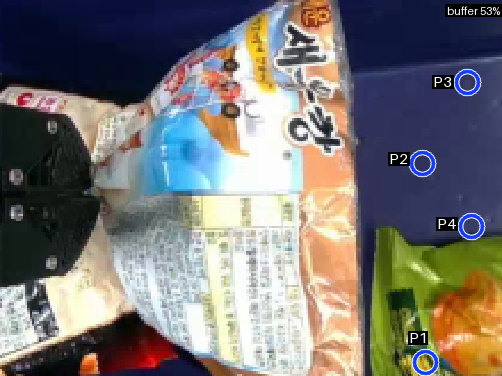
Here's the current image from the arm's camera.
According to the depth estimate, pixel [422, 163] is 26 centimeters from the camera.
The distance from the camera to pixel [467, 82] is 26 centimeters.
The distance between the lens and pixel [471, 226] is 26 centimeters.
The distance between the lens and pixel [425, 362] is 22 centimeters.
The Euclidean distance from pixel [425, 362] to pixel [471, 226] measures 8 centimeters.
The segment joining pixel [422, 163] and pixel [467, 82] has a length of 5 centimeters.
